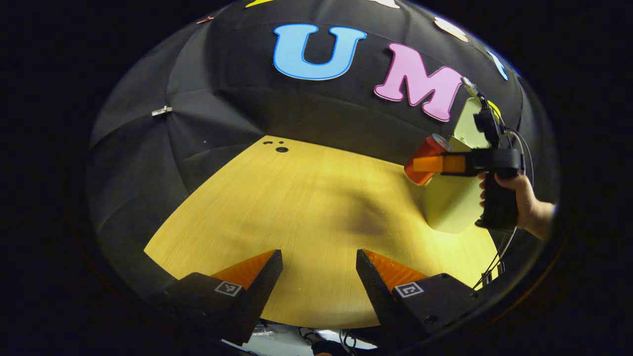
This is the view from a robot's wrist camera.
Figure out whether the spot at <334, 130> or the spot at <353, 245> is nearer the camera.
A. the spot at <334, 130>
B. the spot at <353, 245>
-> B
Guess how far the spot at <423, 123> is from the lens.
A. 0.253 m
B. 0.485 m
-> B
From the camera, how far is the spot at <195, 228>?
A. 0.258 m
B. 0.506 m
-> A
